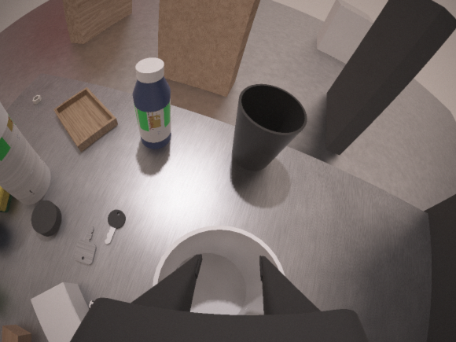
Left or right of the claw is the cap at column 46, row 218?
left
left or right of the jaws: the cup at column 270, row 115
right
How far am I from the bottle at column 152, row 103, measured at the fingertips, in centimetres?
approx. 17.8 centimetres
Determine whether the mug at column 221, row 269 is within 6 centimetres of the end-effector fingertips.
no
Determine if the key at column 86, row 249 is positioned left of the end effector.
yes
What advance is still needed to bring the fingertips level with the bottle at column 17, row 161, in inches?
approx. 1.3 inches
